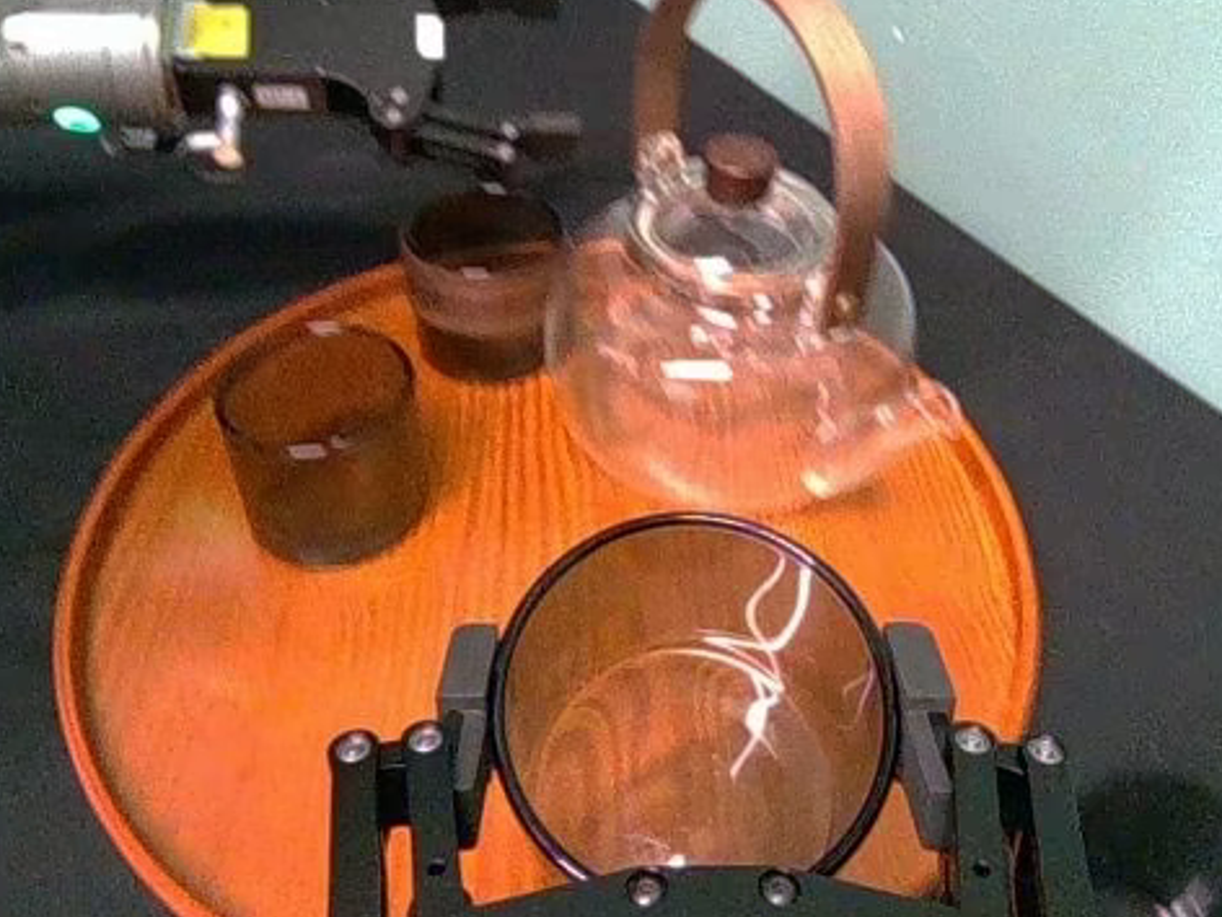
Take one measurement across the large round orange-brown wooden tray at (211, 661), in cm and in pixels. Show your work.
Physical size ~ 21.0 cm
Opposite edges: (112, 839), (465, 385)
Size in the image = sqrt((465 - 112)**2 + (839 - 385)**2) = 575 px
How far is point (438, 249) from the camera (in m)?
0.446
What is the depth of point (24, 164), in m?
0.576
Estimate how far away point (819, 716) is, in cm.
18.9
